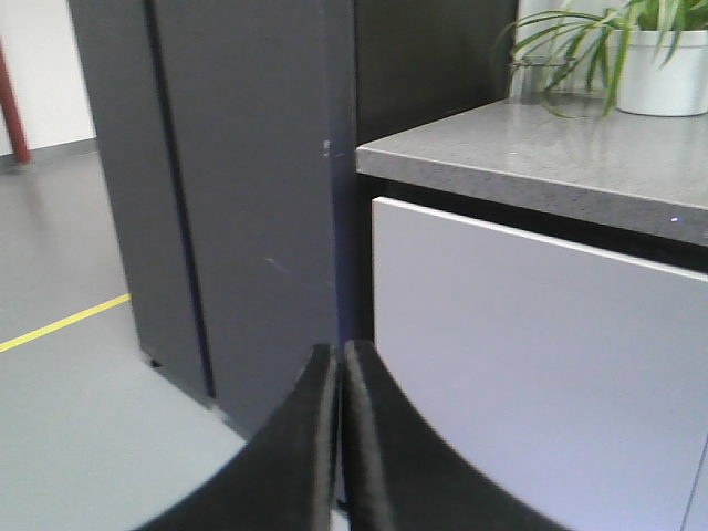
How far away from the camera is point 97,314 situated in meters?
2.033

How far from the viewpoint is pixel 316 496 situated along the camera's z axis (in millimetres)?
65

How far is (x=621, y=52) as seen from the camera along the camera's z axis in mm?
828

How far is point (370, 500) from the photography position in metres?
0.064

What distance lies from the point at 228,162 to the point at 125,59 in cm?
37.5

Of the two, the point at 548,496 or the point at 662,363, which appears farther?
the point at 548,496

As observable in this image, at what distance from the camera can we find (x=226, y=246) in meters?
1.166

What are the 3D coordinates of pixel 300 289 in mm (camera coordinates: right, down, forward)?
(-72, 90, 1025)

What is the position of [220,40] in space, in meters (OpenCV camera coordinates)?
(-0.205, -0.350, 0.960)

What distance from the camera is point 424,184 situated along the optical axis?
0.752 metres

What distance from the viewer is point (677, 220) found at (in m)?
0.552

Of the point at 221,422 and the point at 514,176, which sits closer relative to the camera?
the point at 514,176

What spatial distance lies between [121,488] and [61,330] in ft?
2.823

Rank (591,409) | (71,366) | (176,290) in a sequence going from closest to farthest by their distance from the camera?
1. (591,409)
2. (176,290)
3. (71,366)

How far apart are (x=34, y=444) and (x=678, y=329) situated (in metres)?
1.488

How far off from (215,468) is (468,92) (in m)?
1.037

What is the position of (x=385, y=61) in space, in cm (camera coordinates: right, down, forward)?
(7.8, -29.8, 90.8)

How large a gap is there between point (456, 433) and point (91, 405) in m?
1.146

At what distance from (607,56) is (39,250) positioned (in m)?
2.576

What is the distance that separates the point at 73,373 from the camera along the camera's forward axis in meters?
1.710

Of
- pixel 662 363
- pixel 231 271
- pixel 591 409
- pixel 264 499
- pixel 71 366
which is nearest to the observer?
pixel 264 499

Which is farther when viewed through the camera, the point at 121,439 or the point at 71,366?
the point at 71,366

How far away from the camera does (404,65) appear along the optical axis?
945 millimetres
